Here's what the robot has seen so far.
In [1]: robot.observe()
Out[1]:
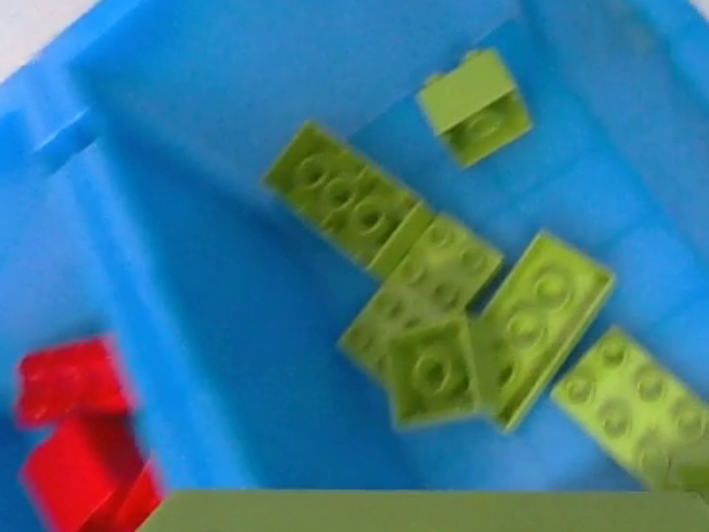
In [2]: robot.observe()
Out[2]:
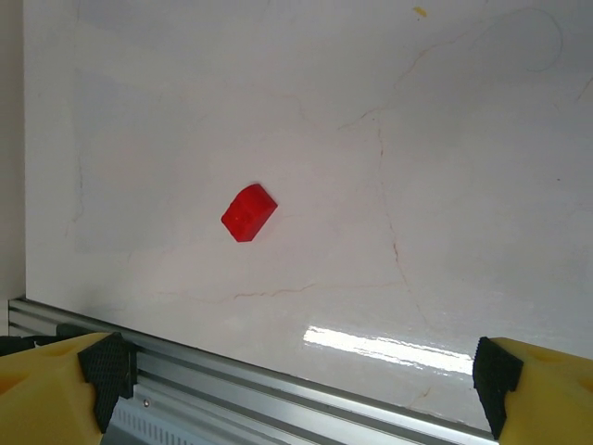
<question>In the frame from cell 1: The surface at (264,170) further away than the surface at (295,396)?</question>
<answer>yes</answer>
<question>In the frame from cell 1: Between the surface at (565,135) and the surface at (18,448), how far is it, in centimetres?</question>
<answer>About 26.6 cm apart.</answer>
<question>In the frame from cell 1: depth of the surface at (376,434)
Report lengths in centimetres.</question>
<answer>It's roughly 26.1 cm from the lens.</answer>
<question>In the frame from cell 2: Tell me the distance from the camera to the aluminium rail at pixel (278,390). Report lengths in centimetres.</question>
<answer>I'd estimate 34.1 cm.</answer>
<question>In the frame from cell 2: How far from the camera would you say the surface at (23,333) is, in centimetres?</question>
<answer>About 65.1 cm from the camera.</answer>
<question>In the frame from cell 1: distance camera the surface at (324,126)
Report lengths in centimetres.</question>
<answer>Approximately 30.1 cm.</answer>
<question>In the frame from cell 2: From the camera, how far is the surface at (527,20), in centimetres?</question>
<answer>Around 22.6 cm.</answer>
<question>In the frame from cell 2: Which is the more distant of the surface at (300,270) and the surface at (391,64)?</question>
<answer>That would be the surface at (300,270).</answer>
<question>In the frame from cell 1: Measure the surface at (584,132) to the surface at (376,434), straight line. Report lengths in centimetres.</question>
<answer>About 13.4 cm, straight-line.</answer>
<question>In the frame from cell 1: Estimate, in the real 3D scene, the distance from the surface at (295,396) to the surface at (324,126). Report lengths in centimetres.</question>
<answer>Around 12.0 cm.</answer>
